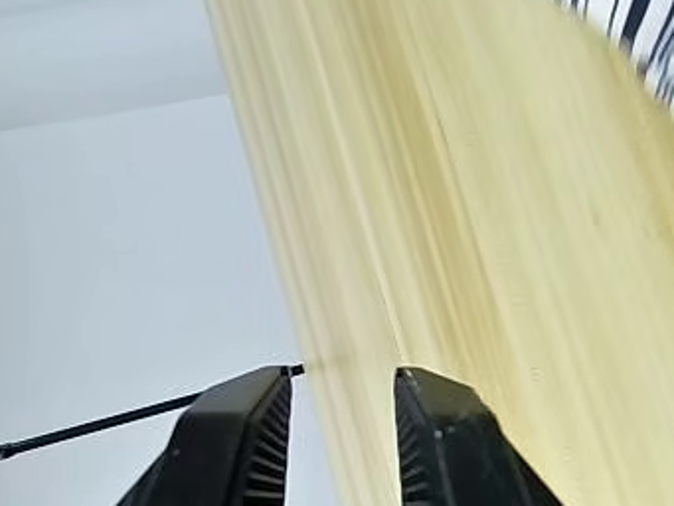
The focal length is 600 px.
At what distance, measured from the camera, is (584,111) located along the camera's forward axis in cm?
16.0

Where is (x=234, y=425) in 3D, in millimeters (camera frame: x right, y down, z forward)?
(-12, 20, 69)

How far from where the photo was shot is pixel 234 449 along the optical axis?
2.56 inches

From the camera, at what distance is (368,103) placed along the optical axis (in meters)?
0.335

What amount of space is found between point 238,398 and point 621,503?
14.3 cm

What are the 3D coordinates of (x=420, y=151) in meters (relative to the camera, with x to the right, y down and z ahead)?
(0.037, -0.045, 0.278)

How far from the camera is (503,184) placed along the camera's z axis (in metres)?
0.208

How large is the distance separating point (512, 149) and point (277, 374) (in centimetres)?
13.7

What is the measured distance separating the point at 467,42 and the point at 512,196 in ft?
0.182

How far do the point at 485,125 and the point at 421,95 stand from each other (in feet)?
0.187

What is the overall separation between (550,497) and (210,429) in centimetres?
3.9

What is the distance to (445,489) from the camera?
0.193 ft

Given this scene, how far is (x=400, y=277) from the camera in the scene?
34.4cm

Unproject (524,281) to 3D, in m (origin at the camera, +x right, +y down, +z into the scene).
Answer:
(0.064, 0.010, 0.204)

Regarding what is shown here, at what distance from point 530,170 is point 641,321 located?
62mm

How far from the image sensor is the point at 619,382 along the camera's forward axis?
0.159 meters

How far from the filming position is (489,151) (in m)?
0.214

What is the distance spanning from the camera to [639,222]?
14.4 cm
